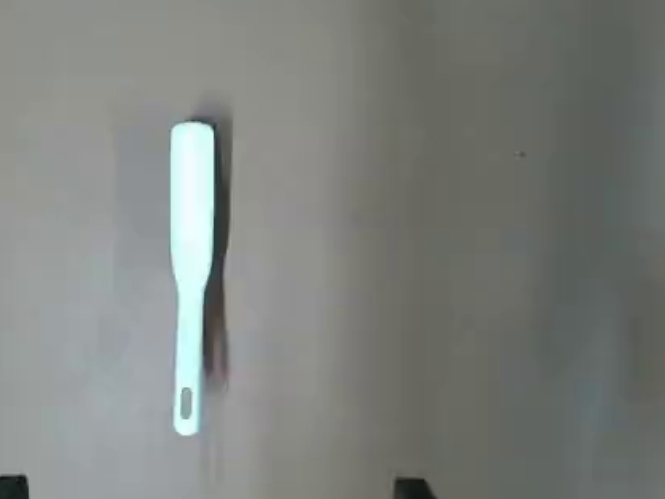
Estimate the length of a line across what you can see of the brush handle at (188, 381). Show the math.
Real size ≈ 12.6 cm
Endpoints: (186, 434), (192, 292)
Size in the image = √((192 - 186)² + (434 - 292)²) = 142 px
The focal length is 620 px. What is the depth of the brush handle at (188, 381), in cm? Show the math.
Distance = focal length × real size / size in the image = 620 × 12.6 / 142 = 55.0 cm
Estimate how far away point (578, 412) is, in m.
0.62
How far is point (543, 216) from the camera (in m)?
0.59
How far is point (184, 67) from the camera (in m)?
0.58
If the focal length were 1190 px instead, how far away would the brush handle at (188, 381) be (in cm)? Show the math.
Distance = focal length × real size / size in the image = 1190 × 12.6 / 142 = 105.6 cm
